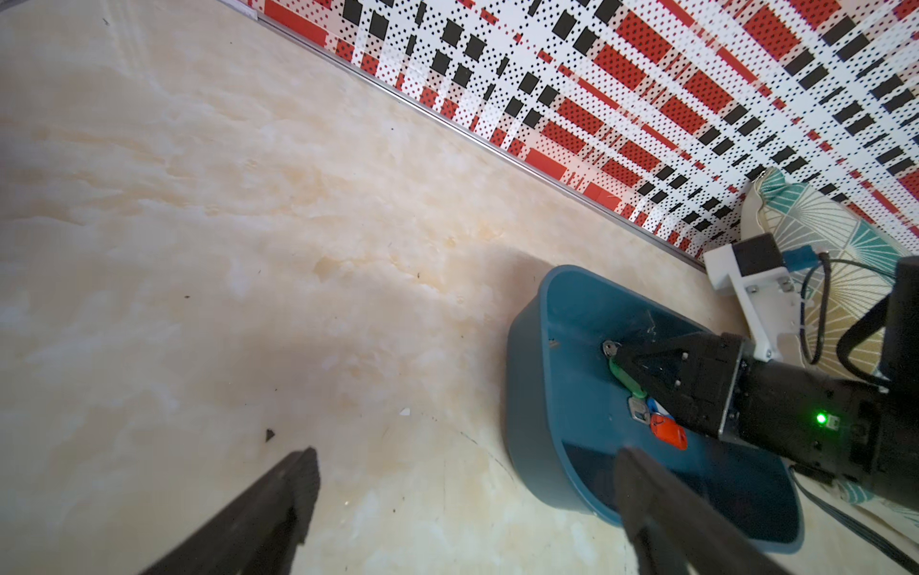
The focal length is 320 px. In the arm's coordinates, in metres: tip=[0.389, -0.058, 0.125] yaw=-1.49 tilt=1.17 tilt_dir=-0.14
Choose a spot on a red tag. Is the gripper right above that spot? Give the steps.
Red tag: at (668, 432)
Spot straight below the gripper: (368, 502)
Error right in the image ~ 0.274 m
Error up in the image ~ 0.060 m
Image right, in the arm's axes = (cos(yaw), sin(yaw)) = (cos(-1.49), sin(-1.49)) = (0.081, -0.997)
Image up, in the arm's axes = (-sin(yaw), cos(yaw)) = (0.997, 0.081)
Move = error right * image right + error up * image up = 0.274 * (0.081, -0.997) + 0.060 * (0.997, 0.081) = (0.082, -0.268) m
Goal = tip + move = (0.389, -0.058) + (0.082, -0.268) = (0.471, -0.326) m
Distance to move = sqrt(0.082**2 + (-0.268)**2) = 0.280 m
Lined up (within 0.02 m)? 0.280 >= 0.02, so no
